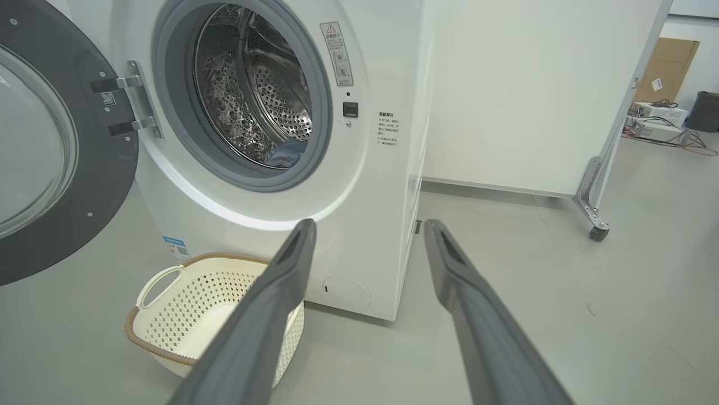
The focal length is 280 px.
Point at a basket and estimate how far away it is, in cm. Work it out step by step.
Location: (173, 325)
Opposite edges: (150, 352), (222, 253)
Span in pixels = √((222 - 150)² + (352 - 253)²) = 122 px
Physical span ≈ 21.0 cm
Distance from the camera = focal length × physical span / span in pixels = 280 × 21.0 / 122 = 48.2 cm
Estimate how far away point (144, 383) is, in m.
0.464
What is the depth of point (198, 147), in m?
0.479
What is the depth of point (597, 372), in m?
0.480
